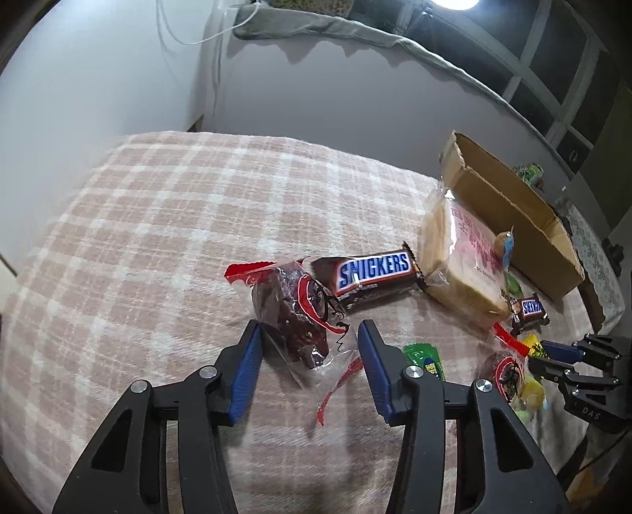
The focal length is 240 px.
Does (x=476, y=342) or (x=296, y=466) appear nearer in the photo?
(x=296, y=466)

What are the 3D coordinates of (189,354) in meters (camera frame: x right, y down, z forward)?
(-0.063, 0.047, 0.108)

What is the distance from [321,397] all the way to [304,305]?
0.165 feet

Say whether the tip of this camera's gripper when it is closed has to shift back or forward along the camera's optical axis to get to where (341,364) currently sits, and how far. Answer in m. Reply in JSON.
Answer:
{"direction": "back", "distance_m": 0.023}

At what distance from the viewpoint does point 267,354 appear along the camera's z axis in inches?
4.70

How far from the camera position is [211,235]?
0.510 ft

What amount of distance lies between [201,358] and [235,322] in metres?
0.028

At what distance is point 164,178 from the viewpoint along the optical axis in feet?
0.587

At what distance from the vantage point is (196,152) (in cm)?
20.8

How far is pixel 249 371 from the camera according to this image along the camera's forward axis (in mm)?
87

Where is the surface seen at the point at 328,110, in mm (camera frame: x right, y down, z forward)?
(45, -411, 567)

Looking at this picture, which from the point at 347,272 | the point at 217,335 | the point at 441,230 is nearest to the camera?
the point at 217,335

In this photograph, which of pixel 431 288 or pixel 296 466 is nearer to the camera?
pixel 296 466

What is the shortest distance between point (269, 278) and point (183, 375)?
68mm

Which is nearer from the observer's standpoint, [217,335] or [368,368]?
[368,368]

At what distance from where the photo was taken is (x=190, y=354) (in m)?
0.109

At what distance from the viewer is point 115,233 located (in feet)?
0.450

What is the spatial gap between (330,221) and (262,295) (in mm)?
98

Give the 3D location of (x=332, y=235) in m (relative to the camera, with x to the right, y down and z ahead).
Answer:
(0.016, -0.020, 0.180)

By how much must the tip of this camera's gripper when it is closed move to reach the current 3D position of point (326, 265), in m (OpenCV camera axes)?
(0.010, -0.033, 0.021)

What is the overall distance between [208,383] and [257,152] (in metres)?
0.217

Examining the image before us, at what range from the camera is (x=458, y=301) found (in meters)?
0.151

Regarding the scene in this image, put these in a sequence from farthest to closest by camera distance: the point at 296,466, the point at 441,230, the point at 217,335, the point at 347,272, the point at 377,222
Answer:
the point at 377,222, the point at 441,230, the point at 347,272, the point at 217,335, the point at 296,466

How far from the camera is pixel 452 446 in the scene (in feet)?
0.328

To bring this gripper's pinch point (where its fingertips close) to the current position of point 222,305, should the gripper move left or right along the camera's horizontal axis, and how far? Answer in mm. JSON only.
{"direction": "left", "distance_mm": 50}

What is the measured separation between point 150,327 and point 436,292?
18.5cm

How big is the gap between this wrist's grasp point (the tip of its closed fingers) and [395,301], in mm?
65
